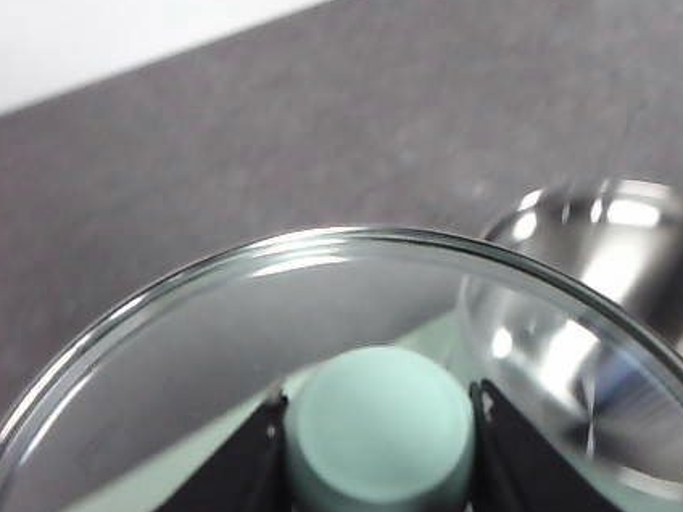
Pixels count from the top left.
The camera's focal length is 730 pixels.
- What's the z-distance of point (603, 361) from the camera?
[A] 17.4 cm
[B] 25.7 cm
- A
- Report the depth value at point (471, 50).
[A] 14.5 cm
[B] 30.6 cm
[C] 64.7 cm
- C
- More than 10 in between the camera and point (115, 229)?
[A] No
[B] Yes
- B
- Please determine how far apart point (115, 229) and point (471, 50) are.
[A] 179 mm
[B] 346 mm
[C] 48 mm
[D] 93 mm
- B
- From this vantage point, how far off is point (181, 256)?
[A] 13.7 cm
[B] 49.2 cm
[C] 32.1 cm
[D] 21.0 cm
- B
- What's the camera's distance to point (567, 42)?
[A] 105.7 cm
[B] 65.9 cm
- B
